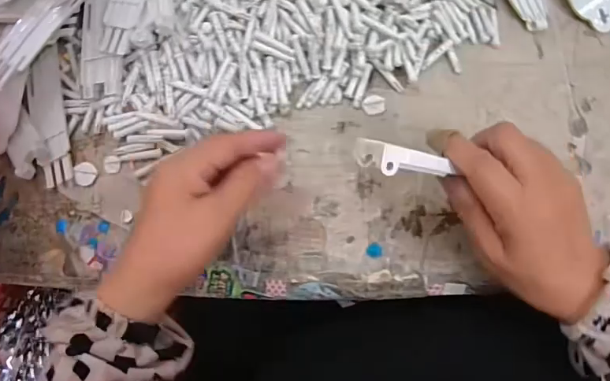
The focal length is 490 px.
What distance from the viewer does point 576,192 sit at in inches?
10.34

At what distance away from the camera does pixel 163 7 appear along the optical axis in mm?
364

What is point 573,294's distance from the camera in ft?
0.842

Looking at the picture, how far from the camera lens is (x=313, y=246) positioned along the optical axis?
0.374 metres

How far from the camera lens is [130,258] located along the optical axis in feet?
0.922

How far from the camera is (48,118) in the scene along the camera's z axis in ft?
1.326

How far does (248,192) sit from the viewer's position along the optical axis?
303mm

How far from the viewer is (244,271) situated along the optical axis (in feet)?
1.240
